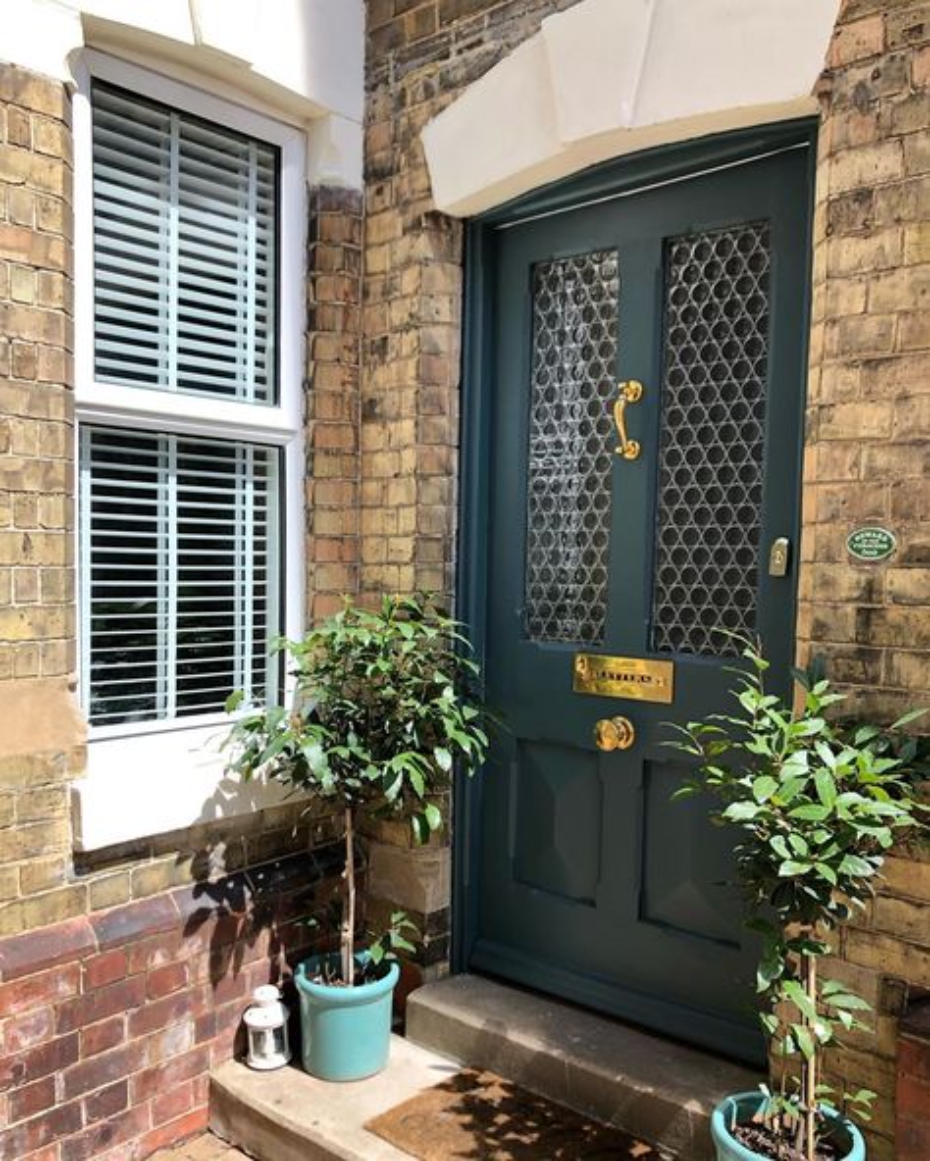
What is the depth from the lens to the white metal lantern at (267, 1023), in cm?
292.6
